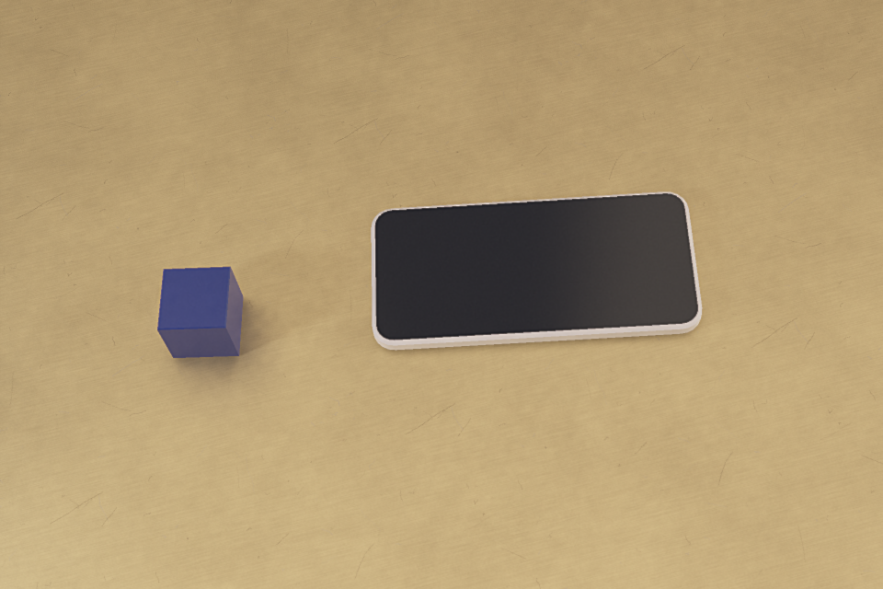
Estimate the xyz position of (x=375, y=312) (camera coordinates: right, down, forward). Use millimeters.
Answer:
(-31, 9, 645)

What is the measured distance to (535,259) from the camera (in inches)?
25.67

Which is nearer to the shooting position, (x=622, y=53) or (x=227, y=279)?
(x=227, y=279)

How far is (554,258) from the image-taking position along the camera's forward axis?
65.2cm

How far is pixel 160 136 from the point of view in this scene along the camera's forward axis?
0.71 meters

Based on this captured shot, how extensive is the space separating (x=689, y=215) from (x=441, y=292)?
0.13 metres

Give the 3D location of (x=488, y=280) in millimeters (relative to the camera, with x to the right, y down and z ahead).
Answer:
(23, -7, 649)

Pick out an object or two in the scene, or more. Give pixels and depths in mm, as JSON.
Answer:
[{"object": "block", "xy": [200, 312], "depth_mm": 624}]

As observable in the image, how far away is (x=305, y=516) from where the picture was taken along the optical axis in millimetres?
609

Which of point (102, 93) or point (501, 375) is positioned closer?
point (501, 375)

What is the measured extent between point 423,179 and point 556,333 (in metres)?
0.11

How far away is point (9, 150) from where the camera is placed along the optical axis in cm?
71.1

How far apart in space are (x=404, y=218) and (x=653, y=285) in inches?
4.95

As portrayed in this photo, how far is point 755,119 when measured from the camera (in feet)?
2.27

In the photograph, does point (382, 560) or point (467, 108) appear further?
point (467, 108)

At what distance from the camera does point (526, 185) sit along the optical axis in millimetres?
681

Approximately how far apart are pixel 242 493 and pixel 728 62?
33.2cm

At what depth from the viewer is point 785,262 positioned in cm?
65.2
